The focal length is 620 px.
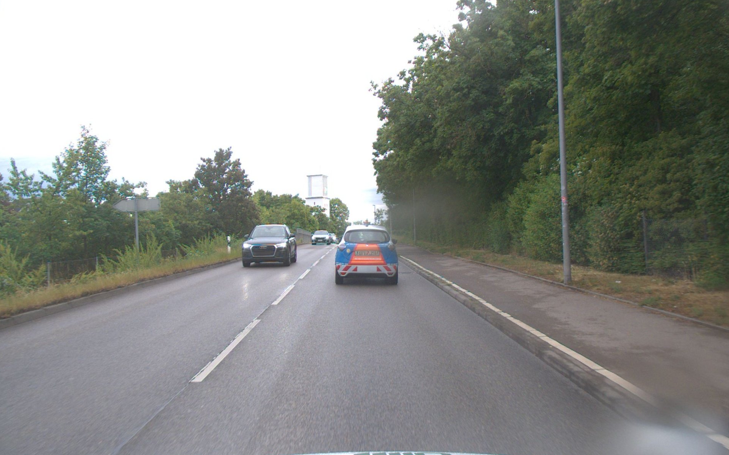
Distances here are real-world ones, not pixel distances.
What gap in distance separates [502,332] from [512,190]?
20.4m

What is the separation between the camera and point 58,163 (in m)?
28.1

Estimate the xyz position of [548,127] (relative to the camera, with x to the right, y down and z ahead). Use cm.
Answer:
(658, -341, 2188)

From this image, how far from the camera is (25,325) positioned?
32.2ft

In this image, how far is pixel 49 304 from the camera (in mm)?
11117

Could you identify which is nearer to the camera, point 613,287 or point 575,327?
point 575,327

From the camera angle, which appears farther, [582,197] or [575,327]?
[582,197]

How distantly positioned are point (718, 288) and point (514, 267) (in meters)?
7.93

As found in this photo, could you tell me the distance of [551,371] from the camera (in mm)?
6621

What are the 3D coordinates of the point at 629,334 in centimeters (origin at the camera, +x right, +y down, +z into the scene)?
(338, 130, 782)

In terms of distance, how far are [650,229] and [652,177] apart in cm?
117

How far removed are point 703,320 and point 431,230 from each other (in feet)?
138

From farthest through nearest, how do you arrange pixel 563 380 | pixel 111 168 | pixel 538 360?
pixel 111 168, pixel 538 360, pixel 563 380

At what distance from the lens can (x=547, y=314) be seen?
9710 mm

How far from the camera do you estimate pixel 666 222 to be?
13.8 metres

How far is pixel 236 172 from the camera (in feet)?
130

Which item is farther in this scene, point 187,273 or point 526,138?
point 526,138

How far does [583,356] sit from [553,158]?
14.4 metres

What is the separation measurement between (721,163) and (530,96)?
1593 cm

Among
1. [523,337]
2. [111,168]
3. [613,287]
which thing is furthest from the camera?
[111,168]

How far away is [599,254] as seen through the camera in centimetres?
1572

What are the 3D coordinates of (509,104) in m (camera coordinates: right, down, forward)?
(5.67, -4.60, 23.97)

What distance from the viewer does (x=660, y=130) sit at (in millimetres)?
15442
